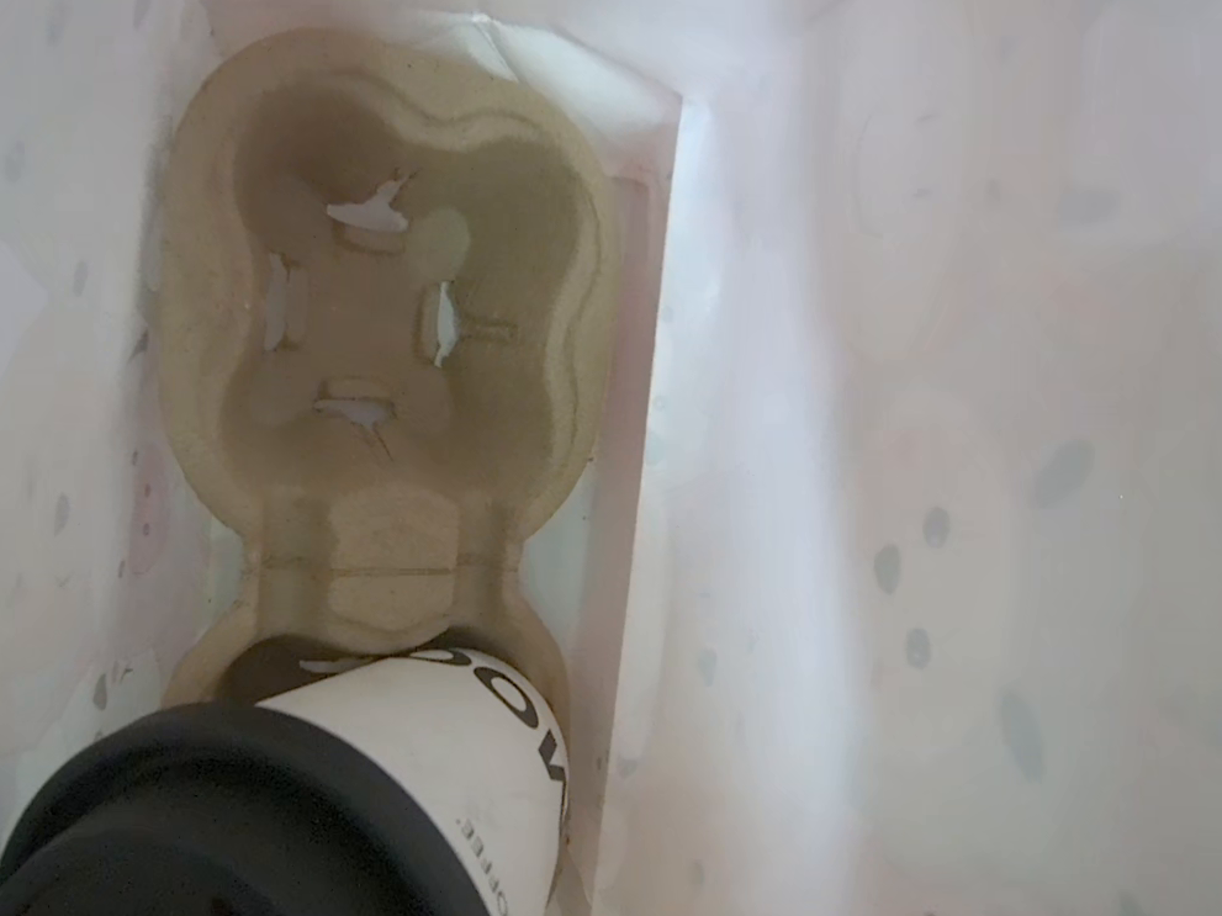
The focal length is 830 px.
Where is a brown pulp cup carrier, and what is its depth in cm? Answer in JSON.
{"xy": [385, 196], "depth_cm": 20.3}
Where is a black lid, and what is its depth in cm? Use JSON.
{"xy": [262, 890], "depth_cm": 11.0}
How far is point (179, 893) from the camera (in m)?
0.112
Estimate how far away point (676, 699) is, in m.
0.181
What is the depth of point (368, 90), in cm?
16.7
